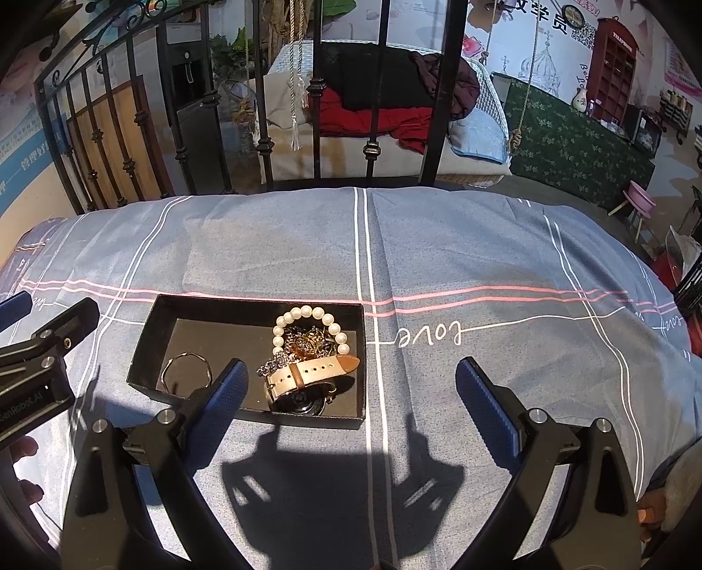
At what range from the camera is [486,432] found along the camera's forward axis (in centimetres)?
7.2

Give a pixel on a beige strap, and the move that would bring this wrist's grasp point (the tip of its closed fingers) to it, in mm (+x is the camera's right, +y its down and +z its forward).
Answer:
(307,372), offset (-28, 20, 34)

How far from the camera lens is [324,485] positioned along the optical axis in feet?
0.513

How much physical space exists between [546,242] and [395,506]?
39.3 cm

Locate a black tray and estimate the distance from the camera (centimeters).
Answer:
(149,334), 19.4 centimeters

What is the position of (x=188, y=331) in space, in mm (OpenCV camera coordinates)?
(-163, 48, 234)

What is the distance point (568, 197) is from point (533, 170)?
0.413 metres

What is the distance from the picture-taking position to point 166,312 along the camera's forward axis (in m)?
0.223

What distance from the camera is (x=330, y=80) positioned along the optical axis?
89.1 cm

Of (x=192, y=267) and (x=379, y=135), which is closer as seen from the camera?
(x=192, y=267)

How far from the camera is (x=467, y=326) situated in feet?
0.785

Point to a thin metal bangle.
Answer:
(169, 364)

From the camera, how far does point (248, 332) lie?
0.240m

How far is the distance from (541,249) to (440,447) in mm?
312

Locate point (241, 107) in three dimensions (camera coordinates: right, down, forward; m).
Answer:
(-0.418, -0.682, 0.819)

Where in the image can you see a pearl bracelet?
[302,314]

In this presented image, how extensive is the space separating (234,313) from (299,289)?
2.88 inches

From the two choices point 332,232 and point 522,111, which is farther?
point 522,111

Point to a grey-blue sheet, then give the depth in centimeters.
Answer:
(439, 246), 31.1 centimeters

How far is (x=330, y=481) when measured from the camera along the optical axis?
159 mm

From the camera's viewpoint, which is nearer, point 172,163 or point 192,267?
point 192,267

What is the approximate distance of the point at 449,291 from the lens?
10.52 inches
